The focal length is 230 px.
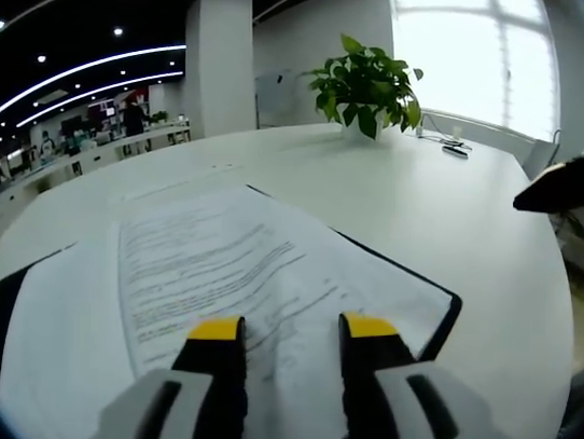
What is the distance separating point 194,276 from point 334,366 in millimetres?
114

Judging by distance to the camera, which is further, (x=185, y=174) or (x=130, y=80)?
(x=130, y=80)

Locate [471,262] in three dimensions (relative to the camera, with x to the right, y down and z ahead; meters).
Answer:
(0.169, 0.042, 0.162)

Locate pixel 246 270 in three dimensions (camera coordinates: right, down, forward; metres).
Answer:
(-0.033, 0.037, 0.159)

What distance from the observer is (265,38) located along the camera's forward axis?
9.529 ft

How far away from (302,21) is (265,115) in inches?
64.69

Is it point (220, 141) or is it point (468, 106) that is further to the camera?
point (468, 106)

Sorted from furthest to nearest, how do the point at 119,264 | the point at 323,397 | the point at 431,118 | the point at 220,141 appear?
the point at 431,118
the point at 220,141
the point at 119,264
the point at 323,397

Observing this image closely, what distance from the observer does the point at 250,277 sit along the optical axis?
0.498 feet

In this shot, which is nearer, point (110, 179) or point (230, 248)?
point (230, 248)

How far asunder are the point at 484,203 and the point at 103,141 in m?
3.881

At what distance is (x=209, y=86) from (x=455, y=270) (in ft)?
9.152

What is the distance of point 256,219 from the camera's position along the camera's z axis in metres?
0.225

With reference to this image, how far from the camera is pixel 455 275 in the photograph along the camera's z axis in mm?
152

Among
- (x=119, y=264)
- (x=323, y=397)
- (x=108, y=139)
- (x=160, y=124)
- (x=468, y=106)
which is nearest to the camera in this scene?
(x=323, y=397)

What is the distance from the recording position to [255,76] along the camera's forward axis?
3.295m

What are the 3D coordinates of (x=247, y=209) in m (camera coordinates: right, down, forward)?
(-0.050, -0.011, 0.249)

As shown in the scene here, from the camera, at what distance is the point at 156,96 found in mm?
4934

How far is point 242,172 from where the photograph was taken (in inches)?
16.33

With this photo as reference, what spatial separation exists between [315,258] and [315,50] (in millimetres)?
3137

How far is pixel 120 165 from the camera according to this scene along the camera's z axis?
628 millimetres

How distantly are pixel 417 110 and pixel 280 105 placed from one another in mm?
2749

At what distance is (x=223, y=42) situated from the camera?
201.1 cm
